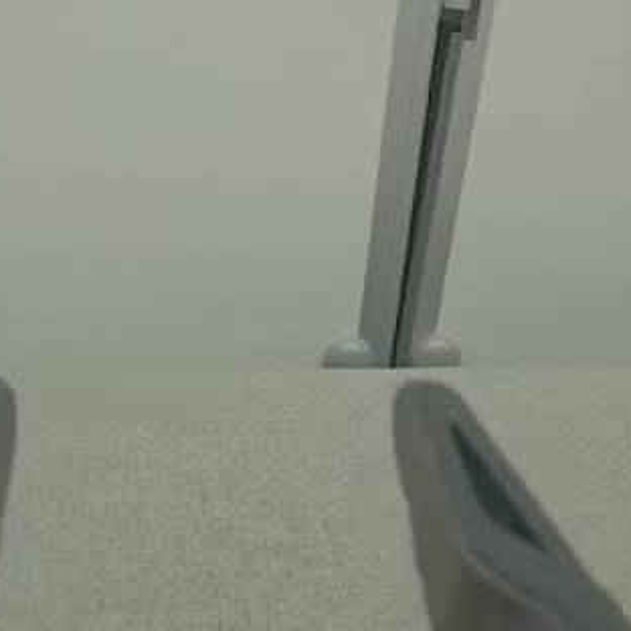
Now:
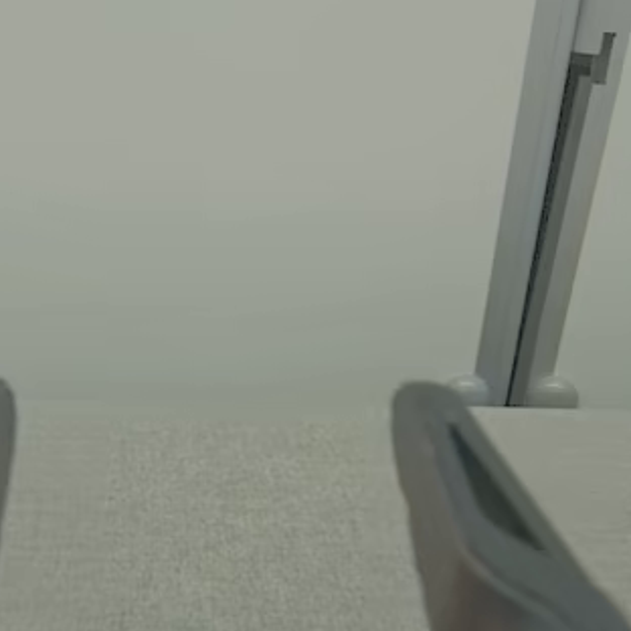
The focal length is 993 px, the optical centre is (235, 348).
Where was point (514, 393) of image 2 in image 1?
[399, 353]
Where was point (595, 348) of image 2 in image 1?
[469, 300]
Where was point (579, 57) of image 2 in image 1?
[449, 13]
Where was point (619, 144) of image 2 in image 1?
[492, 100]
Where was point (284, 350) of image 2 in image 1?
[165, 319]
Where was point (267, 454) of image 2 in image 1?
[122, 426]
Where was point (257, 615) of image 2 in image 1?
[96, 597]
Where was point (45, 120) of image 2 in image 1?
out of view
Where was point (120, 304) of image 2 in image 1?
out of view
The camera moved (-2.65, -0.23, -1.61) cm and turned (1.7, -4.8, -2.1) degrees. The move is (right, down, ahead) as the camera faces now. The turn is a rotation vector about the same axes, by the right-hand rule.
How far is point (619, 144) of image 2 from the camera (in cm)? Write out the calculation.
Match in image 1: (492, 100)
Lens distortion: small
Corrected for the turn = (492, 100) rotated by (-1.7, 4.8, 2.1) degrees = (589, 136)
Parallax in x = 589 - 619 = -30 px
Pixels from centre = 589 - 235 = 354 px
Depth = (focal length * move right - pixels from centre * move ahead) / parallax = (993 * (-2.65) - 354 * (-1.61)) / (-30) = (-2631.45 - (-569.94)) / (-30) = -2061.51 / (-30) = 68.7 cm
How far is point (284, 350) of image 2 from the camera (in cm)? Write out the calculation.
Match in image 1: (165, 319)
Lens distortion: small
Corrected for the turn = (165, 319) rotated by (-1.7, 4.8, 2.1) degrees = (249, 347)
Parallax in x = 249 - 284 = -35 px
Pixels from centre = 249 - 235 = 14 px
Depth = (focal length * move right - pixels from centre * move ahead) / parallax = (993 * (-2.65) - 14 * (-1.61)) / (-35) = (-2631.45 - (-22.54)) / (-35) = -2608.91 / (-35) = 74.5 cm
